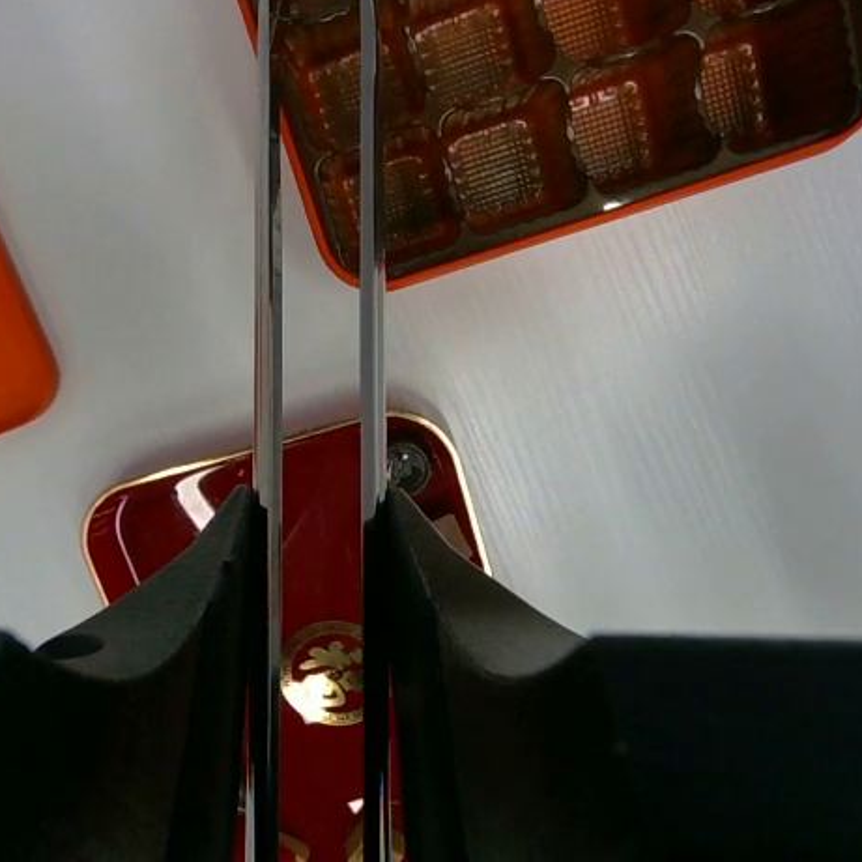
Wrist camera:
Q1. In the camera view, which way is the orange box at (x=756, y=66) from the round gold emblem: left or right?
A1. Right

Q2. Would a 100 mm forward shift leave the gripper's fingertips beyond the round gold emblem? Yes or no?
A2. Yes

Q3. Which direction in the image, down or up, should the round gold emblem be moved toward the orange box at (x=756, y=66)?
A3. Up

